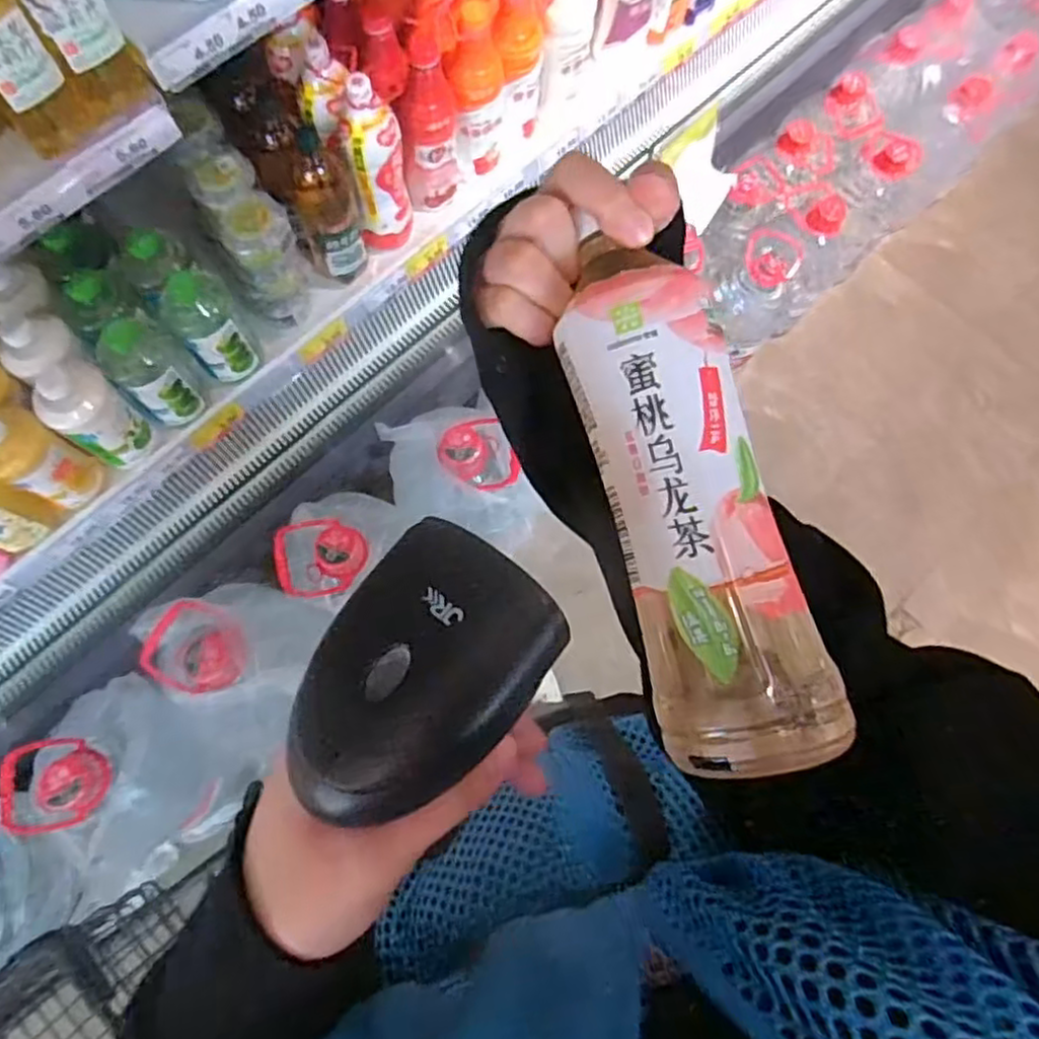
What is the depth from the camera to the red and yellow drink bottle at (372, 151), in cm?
106.3
